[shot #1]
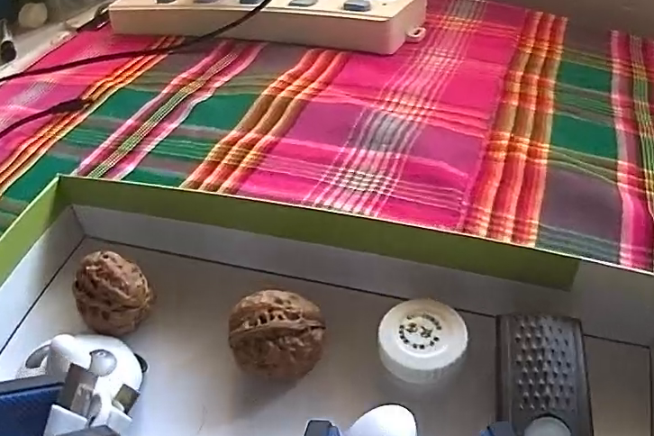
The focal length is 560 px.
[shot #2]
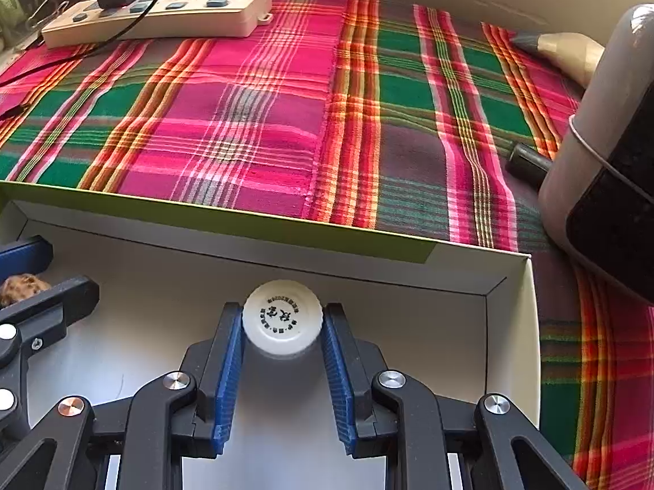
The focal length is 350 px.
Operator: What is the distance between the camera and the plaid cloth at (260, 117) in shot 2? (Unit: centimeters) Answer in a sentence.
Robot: The depth of the plaid cloth at (260, 117) in shot 2 is 19.5 cm.
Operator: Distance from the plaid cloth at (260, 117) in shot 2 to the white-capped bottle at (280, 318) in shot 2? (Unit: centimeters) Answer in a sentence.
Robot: Measured point to point, the white-capped bottle at (280, 318) in shot 2 and the plaid cloth at (260, 117) in shot 2 are 12.5 cm apart.
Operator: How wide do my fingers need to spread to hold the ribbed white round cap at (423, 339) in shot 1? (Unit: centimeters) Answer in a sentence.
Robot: For the ribbed white round cap at (423, 339) in shot 1, the width is 2.6 cm.
